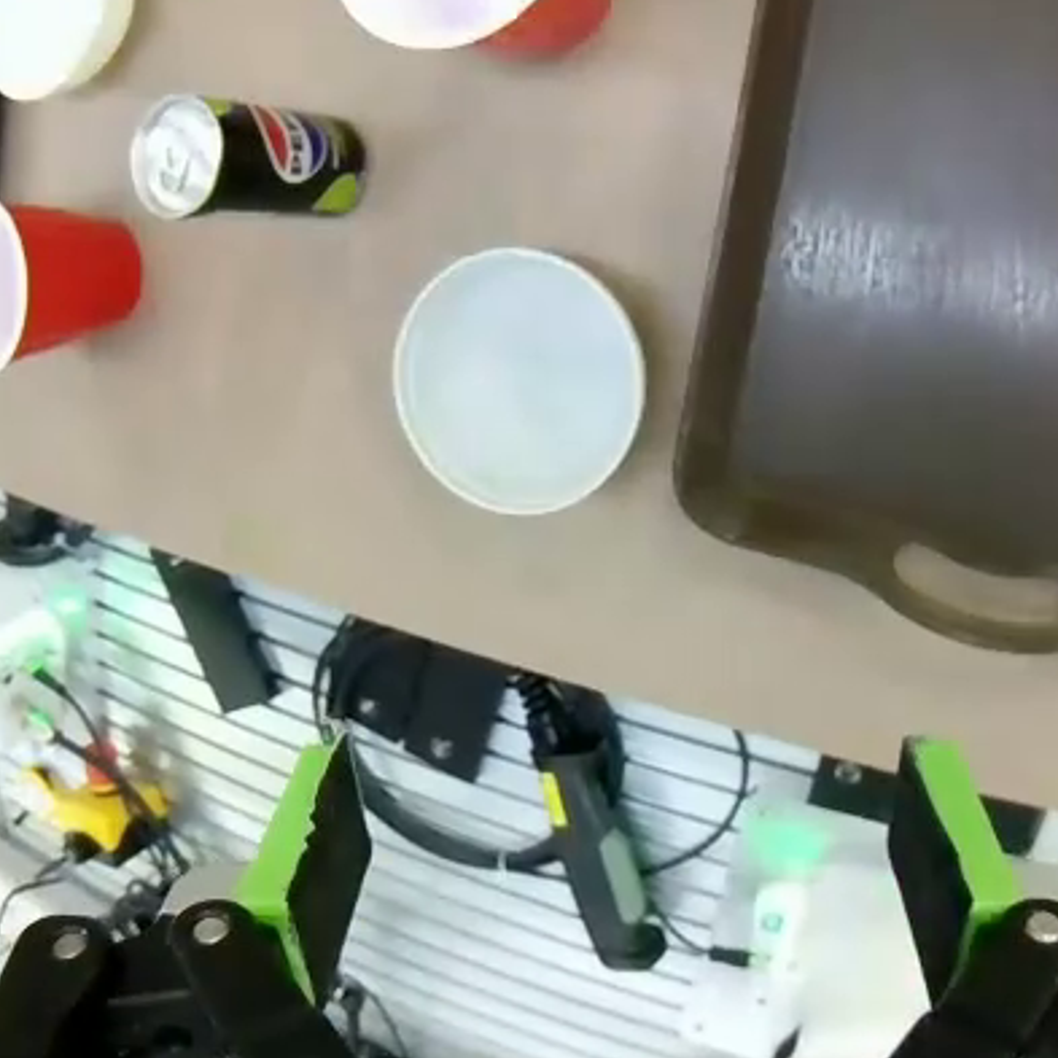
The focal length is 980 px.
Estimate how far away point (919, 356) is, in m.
0.40
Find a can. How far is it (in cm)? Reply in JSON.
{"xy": [205, 154], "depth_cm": 34.9}
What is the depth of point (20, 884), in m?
0.85
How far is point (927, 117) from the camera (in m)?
0.37
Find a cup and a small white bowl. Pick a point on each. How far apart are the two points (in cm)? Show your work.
Cup: pixel (20, 281), depth ≈ 40.7 cm
Small white bowl: pixel (515, 351), depth ≈ 44.8 cm
Offset in the image plane ≈ 24.6 cm
Depth offset = 44.8 − 40.7 = 4.1 cm
Distance = √(offset in the image plane² + depth offset²) = √(24.6² + 4.1²) = 24.9 cm
